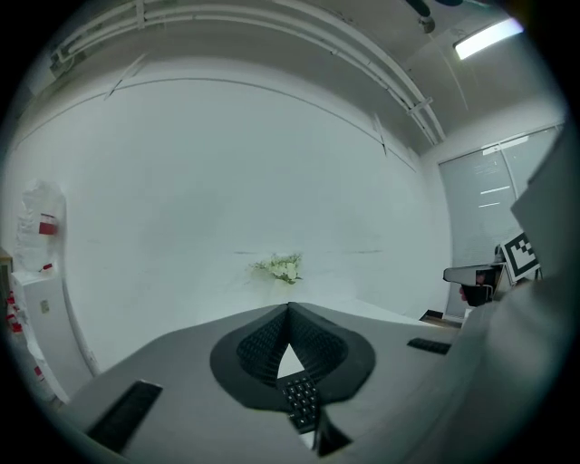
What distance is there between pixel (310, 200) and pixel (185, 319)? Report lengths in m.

~0.833 metres.

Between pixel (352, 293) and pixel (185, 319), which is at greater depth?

Pixel (352, 293).

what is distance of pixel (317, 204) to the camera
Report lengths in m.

~0.743 metres.

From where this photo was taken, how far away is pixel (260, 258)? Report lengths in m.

~0.599 metres.

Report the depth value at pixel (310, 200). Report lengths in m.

~0.727 metres.

